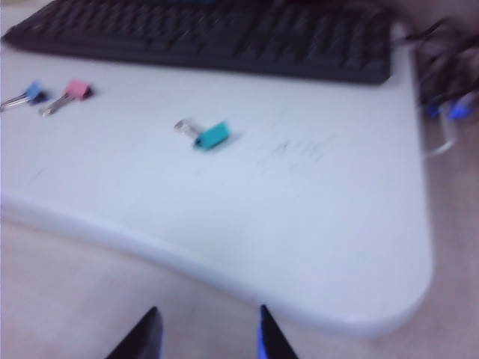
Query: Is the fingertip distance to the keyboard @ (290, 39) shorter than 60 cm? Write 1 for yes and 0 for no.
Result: 1
